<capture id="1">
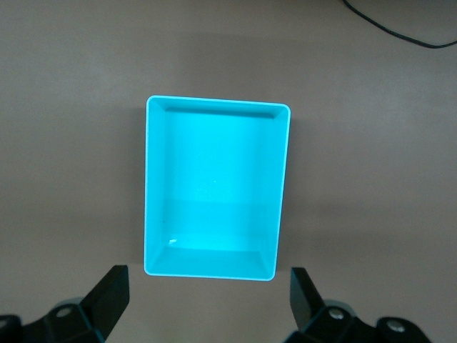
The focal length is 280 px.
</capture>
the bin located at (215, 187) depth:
562 millimeters.
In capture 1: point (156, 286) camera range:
592 millimeters.
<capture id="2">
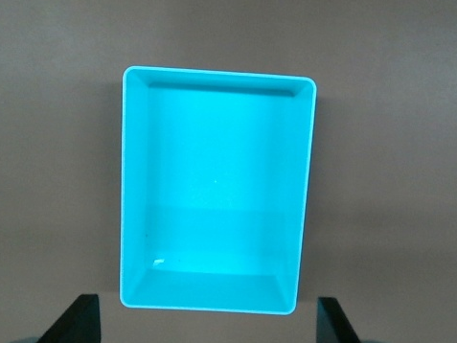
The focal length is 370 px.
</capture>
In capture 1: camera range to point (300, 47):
529 millimeters.
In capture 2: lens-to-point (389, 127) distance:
549 millimeters.
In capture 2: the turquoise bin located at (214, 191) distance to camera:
562 millimeters.
